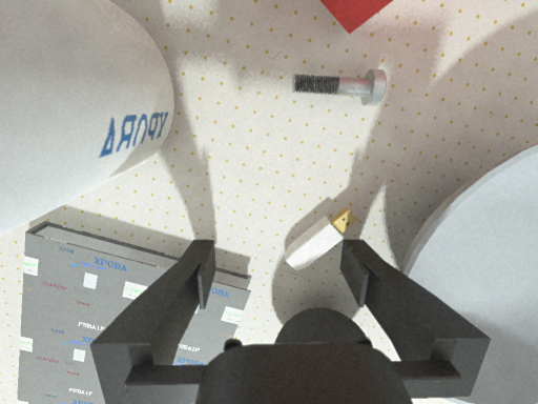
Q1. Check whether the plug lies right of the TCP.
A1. Yes.

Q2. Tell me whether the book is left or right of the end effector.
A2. Left.

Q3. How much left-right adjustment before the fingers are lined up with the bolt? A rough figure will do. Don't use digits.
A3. Right: three centimetres.

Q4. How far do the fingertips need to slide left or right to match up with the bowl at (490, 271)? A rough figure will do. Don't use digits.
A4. Right: thirteen centimetres.

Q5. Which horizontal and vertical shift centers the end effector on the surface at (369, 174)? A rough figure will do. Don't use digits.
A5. Right: five centimetres, up: four centimetres.

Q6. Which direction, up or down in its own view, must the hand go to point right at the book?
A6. Down.

